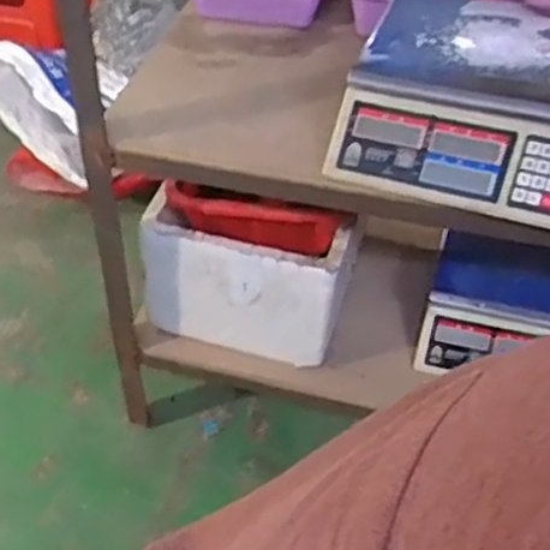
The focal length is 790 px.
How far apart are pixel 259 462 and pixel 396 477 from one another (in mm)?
1168

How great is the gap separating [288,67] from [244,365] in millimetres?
425

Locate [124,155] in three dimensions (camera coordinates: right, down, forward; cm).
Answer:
(-17.9, -14.1, 92.5)

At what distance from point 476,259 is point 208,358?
413 millimetres

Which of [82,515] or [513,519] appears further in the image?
[82,515]

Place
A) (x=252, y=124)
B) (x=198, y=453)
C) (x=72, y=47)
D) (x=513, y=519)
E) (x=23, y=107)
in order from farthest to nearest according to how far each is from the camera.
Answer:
(x=23, y=107), (x=198, y=453), (x=252, y=124), (x=72, y=47), (x=513, y=519)

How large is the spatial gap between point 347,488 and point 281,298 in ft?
2.919

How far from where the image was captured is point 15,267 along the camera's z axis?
1631mm

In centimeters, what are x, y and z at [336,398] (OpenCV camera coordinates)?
(8.8, 17.9, 114.2)

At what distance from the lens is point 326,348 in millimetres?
1088

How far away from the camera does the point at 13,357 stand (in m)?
1.395

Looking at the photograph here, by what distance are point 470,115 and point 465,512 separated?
2.508 ft

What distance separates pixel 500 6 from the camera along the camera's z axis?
0.993 metres

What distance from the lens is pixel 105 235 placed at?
1.028 metres

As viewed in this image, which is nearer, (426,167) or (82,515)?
(426,167)

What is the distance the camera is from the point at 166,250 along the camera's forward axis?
3.494ft

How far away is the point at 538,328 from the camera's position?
116.0 centimetres

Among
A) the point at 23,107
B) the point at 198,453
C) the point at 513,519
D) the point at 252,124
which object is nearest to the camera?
the point at 513,519

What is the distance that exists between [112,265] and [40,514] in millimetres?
375

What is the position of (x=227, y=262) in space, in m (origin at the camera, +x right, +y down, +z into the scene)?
(-0.064, -0.016, 1.046)

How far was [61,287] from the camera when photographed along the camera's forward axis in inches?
65.78

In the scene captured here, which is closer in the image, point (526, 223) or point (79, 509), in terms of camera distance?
point (526, 223)

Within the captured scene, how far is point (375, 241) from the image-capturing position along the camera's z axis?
130.5 centimetres
